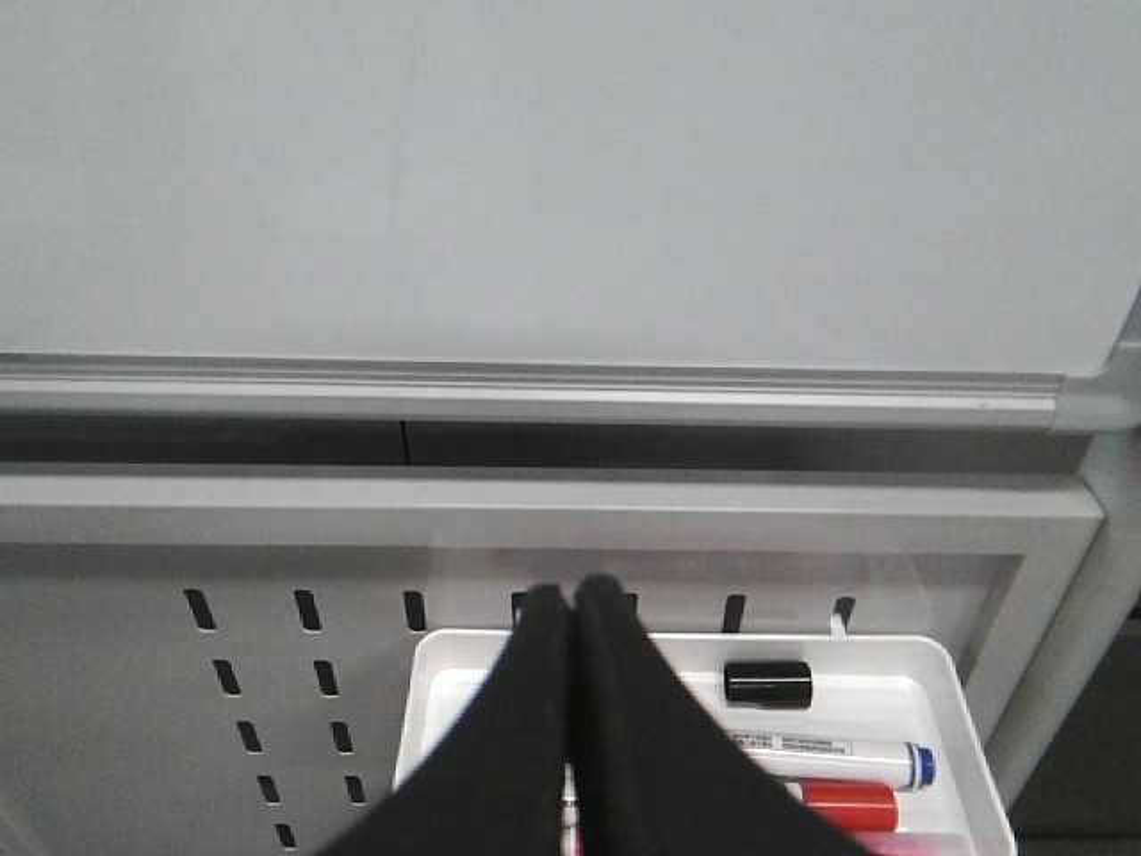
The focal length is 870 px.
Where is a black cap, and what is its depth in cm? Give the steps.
Pixel: (755, 682)
Edge pixels: (724, 684), (812, 684)
Size in the image = 812 - 724 = 88 px
Actual size ≈ 3.2 cm
Distance from the camera = focal length × actual size / size in the image = 870 × 3.2 / 88 = 31.6 cm
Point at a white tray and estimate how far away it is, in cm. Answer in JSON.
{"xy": [881, 687], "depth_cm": 33.1}
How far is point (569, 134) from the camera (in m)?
0.211
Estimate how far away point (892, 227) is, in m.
0.226
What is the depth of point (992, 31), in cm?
19.6
